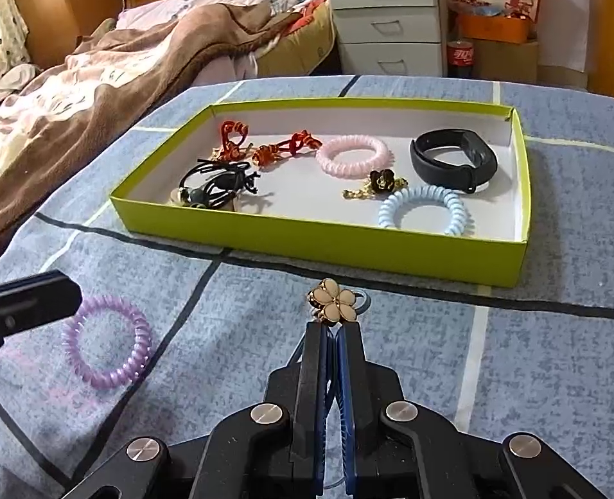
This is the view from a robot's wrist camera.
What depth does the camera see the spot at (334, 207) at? 254 mm.
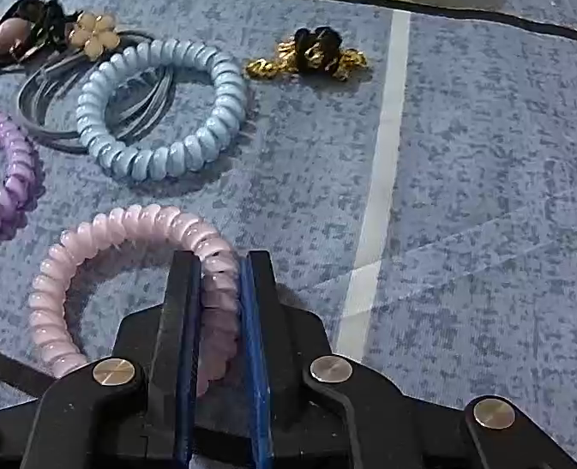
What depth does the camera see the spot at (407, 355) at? 122 mm.
